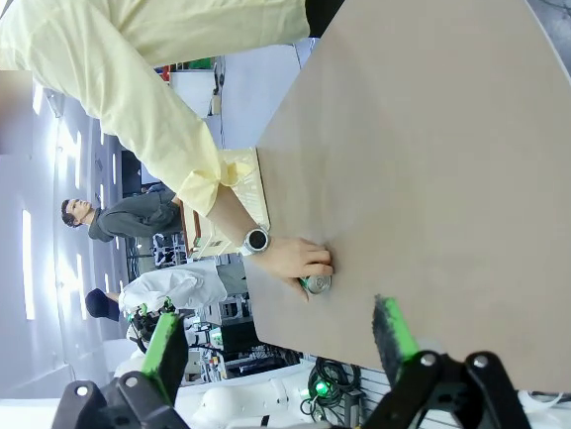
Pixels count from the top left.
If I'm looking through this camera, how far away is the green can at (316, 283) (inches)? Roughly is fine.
27in.
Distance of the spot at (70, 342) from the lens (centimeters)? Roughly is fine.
356cm.
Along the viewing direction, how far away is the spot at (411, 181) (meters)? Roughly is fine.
0.44m.
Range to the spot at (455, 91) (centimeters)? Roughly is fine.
35cm.
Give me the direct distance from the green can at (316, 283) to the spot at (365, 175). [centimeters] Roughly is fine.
25cm.
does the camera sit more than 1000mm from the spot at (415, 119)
No.
